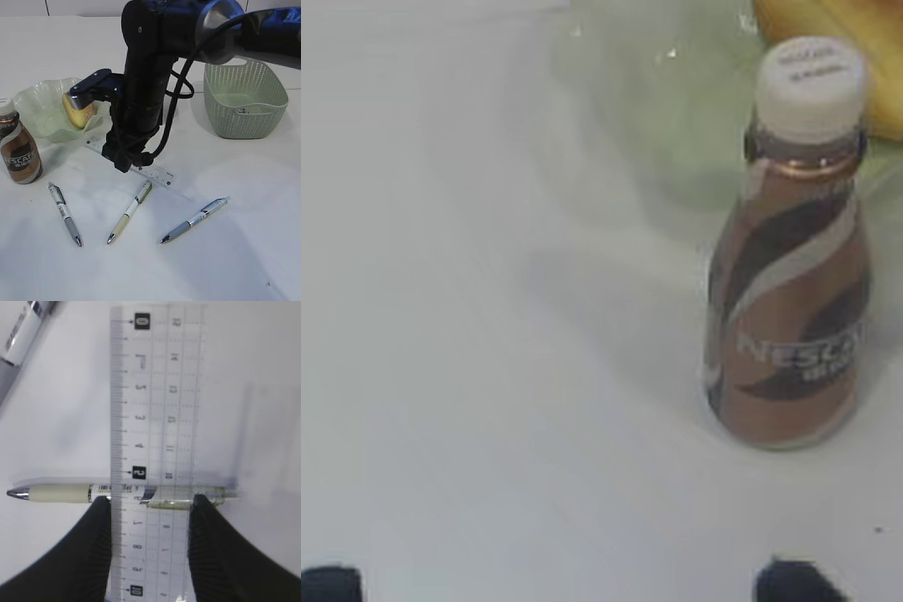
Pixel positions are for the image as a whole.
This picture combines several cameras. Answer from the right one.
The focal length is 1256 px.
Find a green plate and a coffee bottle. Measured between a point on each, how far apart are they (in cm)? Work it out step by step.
Green plate: pixel (658, 57), depth ~ 61.3 cm
Coffee bottle: pixel (789, 301), depth ~ 41.5 cm
Difference in the image plane ~ 12.4 cm
Depth difference = 61.3 - 41.5 = 19.8 cm
Straight-line distance = sqrt(difference in the image plane**2 + depth difference**2) = sqrt(12.4**2 + 19.8**2) = 23.4 cm
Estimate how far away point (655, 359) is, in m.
0.512
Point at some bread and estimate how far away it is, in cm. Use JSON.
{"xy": [857, 19], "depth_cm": 55.1}
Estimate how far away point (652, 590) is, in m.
0.446
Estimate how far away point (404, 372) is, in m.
0.519
